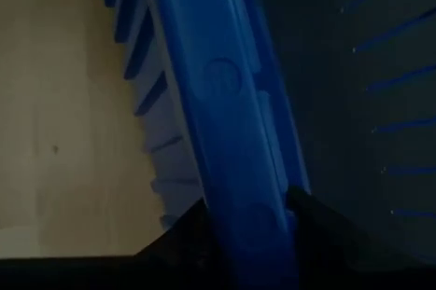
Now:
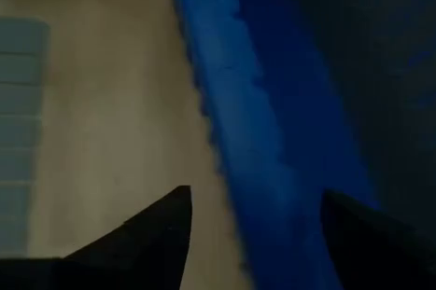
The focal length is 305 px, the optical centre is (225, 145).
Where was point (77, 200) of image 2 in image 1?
out of view
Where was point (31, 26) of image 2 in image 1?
out of view
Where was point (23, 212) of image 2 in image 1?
out of view
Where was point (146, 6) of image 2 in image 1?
out of view
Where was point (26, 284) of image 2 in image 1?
on the gripper
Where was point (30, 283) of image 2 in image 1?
on the gripper
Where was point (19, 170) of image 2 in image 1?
out of view
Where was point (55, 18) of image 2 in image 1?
out of view
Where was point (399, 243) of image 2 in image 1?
on the gripper
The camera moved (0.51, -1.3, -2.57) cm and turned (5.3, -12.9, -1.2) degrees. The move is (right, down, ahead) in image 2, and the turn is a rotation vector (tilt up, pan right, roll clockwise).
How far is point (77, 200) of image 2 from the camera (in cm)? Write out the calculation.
Same point in image 1: out of view, so can't triangulate
Depth by eye ≈ 28.4 cm
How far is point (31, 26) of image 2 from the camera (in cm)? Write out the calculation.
Same point in image 1: out of view, so can't triangulate
Depth by eye ≈ 30.9 cm
